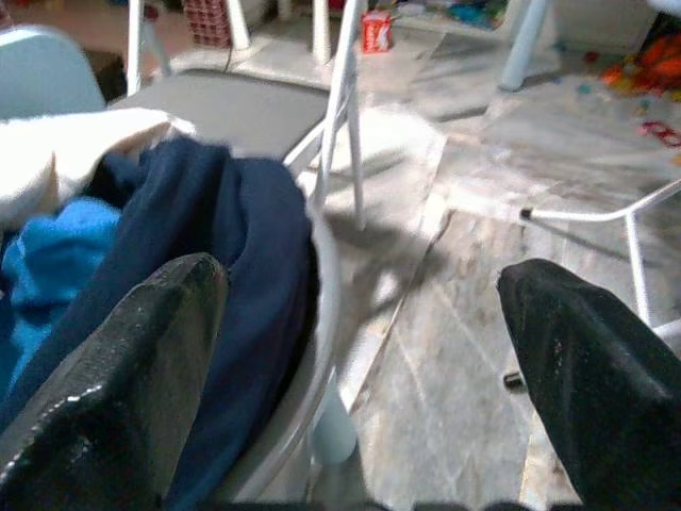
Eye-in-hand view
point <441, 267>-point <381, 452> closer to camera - Point <381, 452>.
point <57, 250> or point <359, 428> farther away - Point <359, 428>.
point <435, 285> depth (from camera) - 94 centimetres.
